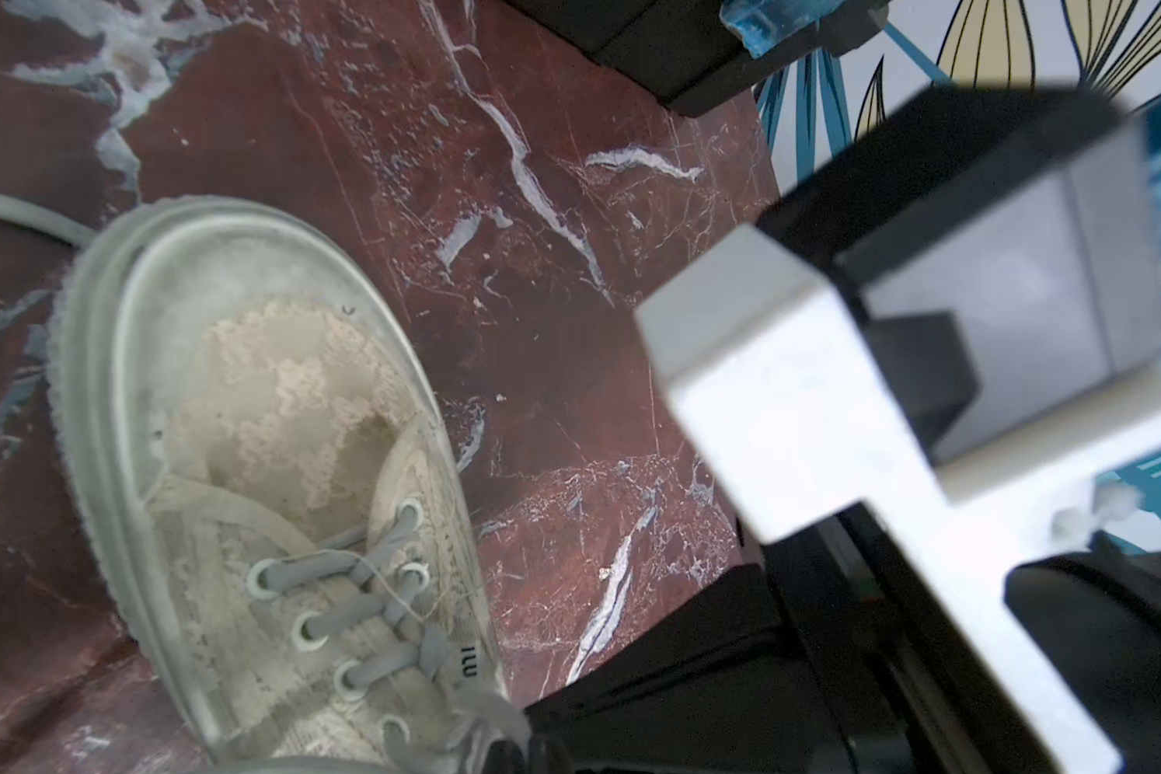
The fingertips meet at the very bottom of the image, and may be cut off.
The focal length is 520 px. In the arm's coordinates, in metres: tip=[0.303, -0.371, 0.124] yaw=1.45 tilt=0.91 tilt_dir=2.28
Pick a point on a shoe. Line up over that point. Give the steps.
Shoe: at (247, 419)
Spot straight below the gripper: (404, 707)
Gap right in the image ≈ -0.034 m
Gap up in the image ≈ 0.066 m
Image right, in the arm's axes = (cos(yaw), sin(yaw)) = (cos(1.45), sin(1.45)) = (0.121, 0.993)
Image up, in the arm's axes = (-sin(yaw), cos(yaw)) = (-0.993, 0.121)
Move = gap right × image right + gap up × image up = -0.034 × (0.121, 0.993) + 0.066 × (-0.993, 0.121) = (-0.070, -0.026) m
Target = tip + move = (0.303, -0.371) + (-0.070, -0.026) = (0.233, -0.397) m
Length of the move = √((-0.070)² + (-0.026)²) = 0.075 m
Lined up before moving (within 0.02 m)? 0.075 ≥ 0.02, so no
